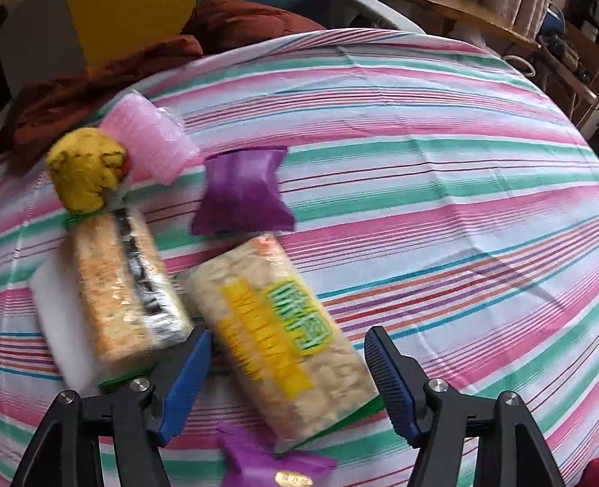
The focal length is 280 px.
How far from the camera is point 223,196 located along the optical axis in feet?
0.46

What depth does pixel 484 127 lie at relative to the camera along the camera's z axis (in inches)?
8.17

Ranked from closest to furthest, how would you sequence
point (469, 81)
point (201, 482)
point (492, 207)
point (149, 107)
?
1. point (201, 482)
2. point (149, 107)
3. point (492, 207)
4. point (469, 81)

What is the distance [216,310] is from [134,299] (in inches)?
1.61

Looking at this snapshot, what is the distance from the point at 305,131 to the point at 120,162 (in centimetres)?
13.1

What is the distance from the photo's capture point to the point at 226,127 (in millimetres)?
199

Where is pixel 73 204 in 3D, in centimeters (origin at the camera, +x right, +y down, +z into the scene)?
(-13.1, -2.5, 11.9)

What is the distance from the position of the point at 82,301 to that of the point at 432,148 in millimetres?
261

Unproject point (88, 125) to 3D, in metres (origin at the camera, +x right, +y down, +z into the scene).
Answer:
(-0.233, -0.137, 0.217)

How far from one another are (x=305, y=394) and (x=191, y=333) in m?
0.05

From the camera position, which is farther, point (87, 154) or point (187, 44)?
point (187, 44)

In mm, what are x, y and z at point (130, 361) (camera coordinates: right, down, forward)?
(-74, 51, 95)

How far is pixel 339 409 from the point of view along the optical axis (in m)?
0.10

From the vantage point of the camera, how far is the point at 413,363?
0.274 feet

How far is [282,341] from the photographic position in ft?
0.35

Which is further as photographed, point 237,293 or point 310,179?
point 310,179

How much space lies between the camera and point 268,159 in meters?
0.15

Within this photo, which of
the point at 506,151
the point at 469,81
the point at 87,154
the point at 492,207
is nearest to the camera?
the point at 87,154

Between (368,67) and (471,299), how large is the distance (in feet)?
0.80

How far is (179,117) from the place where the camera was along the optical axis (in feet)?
0.69

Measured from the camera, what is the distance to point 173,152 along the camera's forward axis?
0.483 feet

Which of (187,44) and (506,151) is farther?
(187,44)
